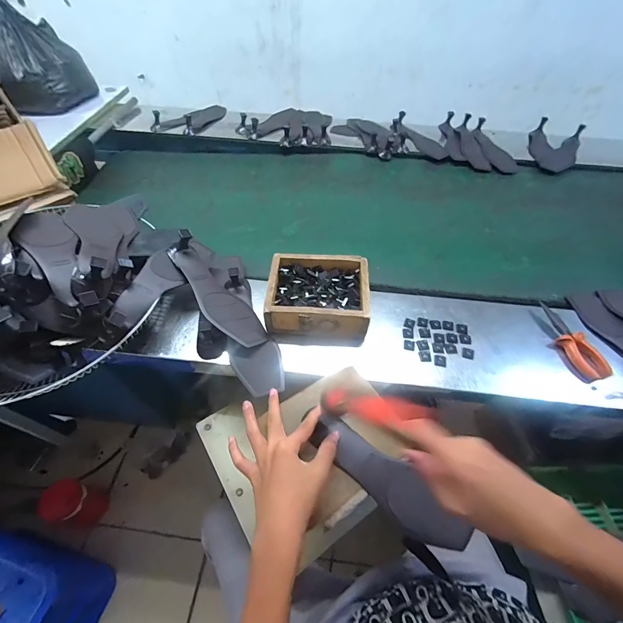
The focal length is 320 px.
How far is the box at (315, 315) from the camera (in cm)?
59.4
